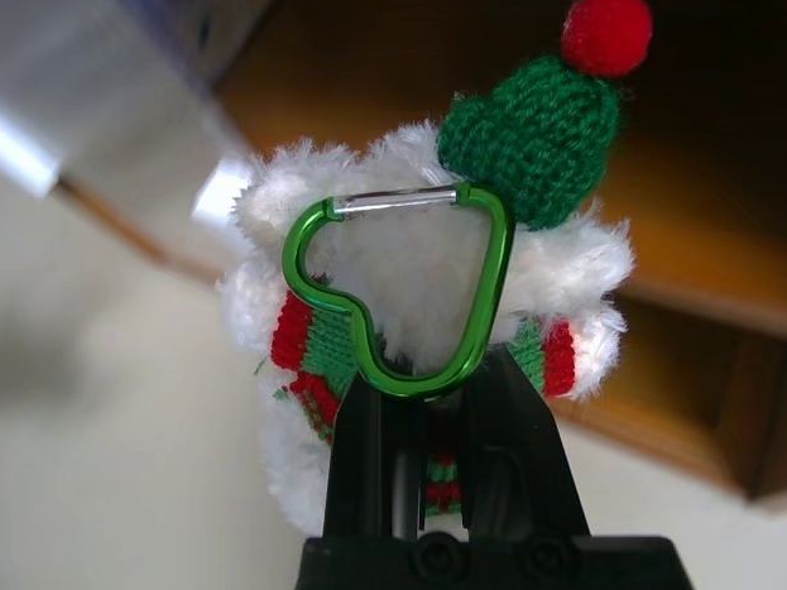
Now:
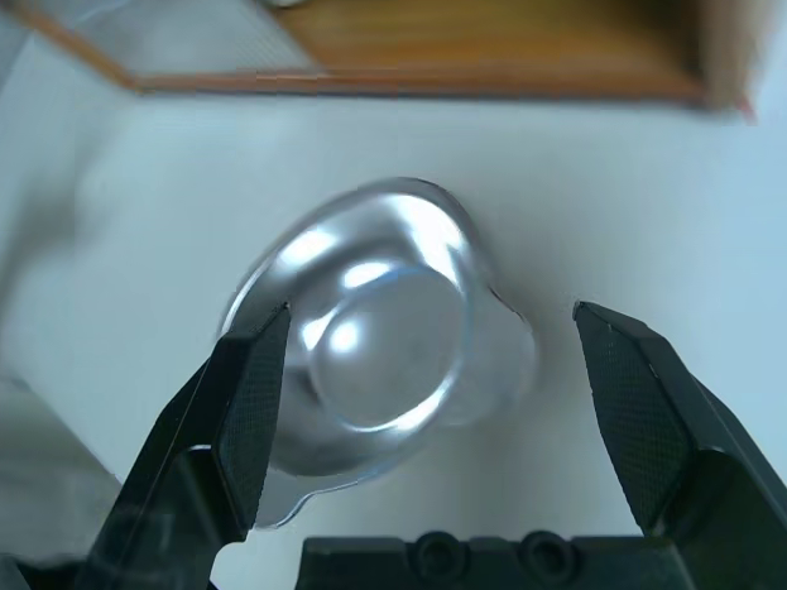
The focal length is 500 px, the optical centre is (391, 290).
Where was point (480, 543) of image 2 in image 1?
on the gripper
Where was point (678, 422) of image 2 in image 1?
on the gripper
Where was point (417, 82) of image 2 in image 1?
hidden
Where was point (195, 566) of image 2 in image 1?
on the gripper
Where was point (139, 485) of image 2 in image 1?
on the gripper
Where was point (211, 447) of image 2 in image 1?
on the gripper
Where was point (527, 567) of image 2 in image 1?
on the gripper
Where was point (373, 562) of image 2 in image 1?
on the gripper
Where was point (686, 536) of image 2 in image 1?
on the gripper
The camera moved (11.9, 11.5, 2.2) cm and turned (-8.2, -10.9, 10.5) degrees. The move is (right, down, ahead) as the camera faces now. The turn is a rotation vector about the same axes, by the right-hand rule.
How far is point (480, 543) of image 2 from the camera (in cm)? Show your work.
Same point in image 1: it moves with the camera, so can't triangulate
Estimated depth ~ 6.4 cm
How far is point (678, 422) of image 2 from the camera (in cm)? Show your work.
Same point in image 1: it moves with the camera, so can't triangulate
Estimated depth ~ 7.0 cm
